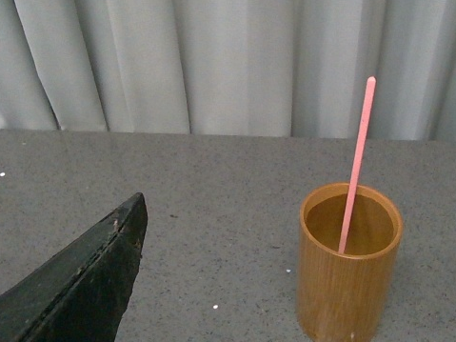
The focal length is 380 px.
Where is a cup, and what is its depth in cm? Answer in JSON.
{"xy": [342, 289], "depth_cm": 28.8}
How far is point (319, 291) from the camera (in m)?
0.30
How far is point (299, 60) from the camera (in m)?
0.61
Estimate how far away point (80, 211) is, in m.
0.48
